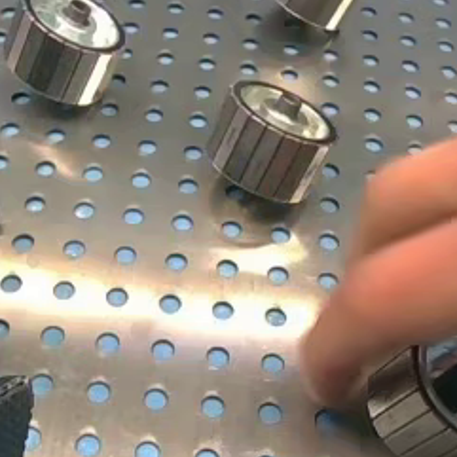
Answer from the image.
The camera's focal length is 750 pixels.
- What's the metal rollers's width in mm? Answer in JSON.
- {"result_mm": 34}
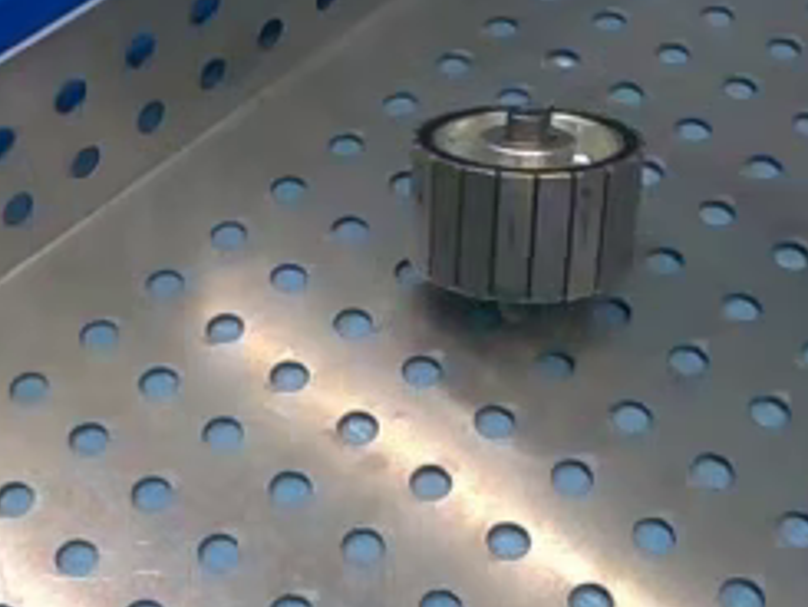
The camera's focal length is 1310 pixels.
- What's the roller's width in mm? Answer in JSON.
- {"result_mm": 36}
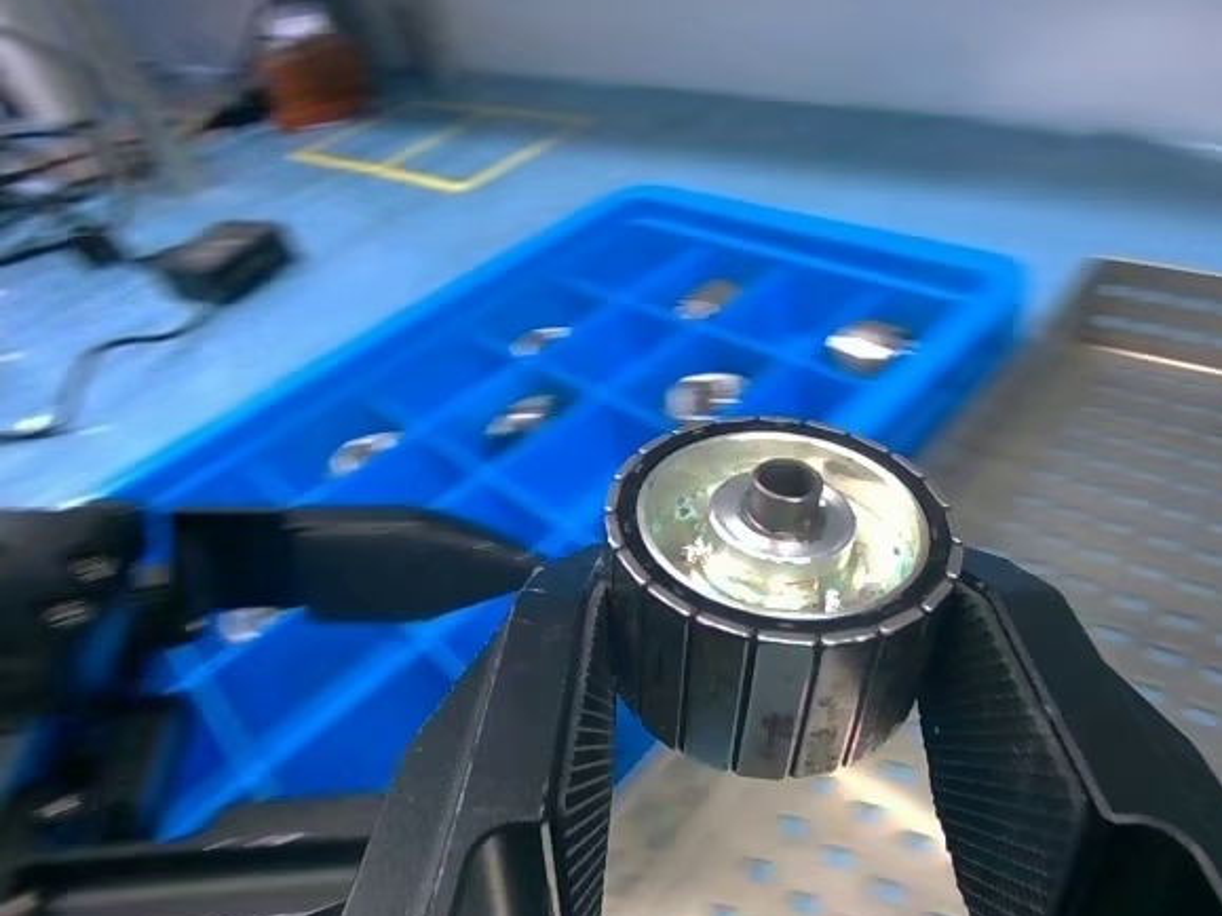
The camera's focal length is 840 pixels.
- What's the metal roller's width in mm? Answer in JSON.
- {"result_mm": 32}
